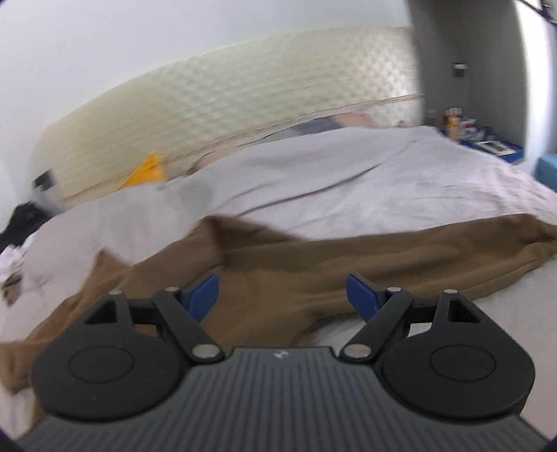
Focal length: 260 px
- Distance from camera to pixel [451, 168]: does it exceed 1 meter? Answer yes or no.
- no
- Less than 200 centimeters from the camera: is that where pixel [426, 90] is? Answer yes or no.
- yes
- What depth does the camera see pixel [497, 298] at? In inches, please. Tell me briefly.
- The distance between the lens and pixel [497, 298] is 11.9 inches.
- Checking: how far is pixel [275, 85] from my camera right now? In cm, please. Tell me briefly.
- The z-distance from the camera to pixel [275, 85] is 95.3 centimeters.
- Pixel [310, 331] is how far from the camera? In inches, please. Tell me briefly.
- The depth of pixel [310, 331] is 13.3 inches.
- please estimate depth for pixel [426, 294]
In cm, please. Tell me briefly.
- Pixel [426, 294] lies at roughly 32.3 centimeters from the camera.
